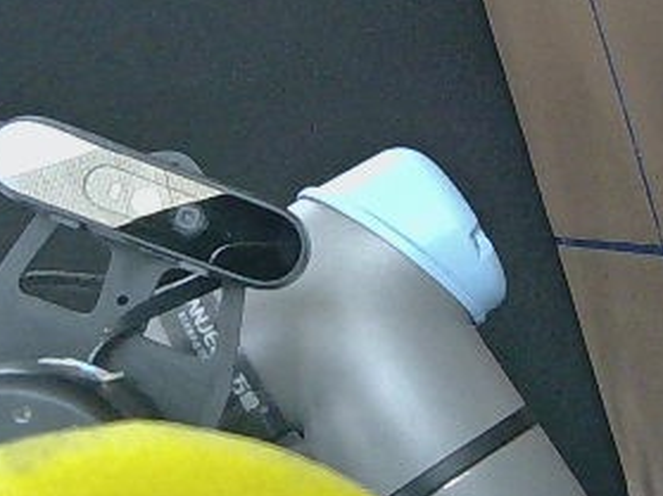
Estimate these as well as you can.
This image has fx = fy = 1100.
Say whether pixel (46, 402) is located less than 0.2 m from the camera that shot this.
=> no
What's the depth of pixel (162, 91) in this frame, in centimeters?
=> That's 133.4 cm.
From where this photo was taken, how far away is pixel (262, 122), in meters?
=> Approximately 1.340 m.
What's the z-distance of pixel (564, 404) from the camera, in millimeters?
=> Looks like 1354 mm.
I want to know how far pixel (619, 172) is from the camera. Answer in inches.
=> It's roughly 40.2 in from the lens.
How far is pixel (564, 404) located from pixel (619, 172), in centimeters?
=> Just about 42.5 cm.
